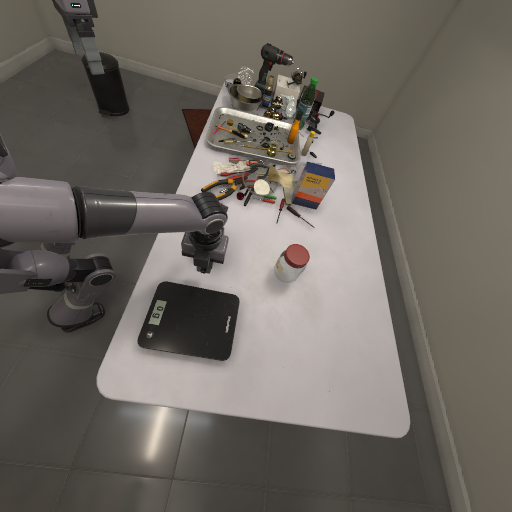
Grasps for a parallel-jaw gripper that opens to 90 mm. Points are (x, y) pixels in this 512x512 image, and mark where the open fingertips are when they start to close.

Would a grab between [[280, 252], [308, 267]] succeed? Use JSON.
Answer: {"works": true}

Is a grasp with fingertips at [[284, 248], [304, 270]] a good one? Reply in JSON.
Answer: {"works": true}

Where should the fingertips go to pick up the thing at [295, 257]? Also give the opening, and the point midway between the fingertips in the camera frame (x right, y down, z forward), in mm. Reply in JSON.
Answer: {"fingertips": [[281, 251], [307, 268]], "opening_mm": 88, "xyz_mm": [108, 11, 659]}

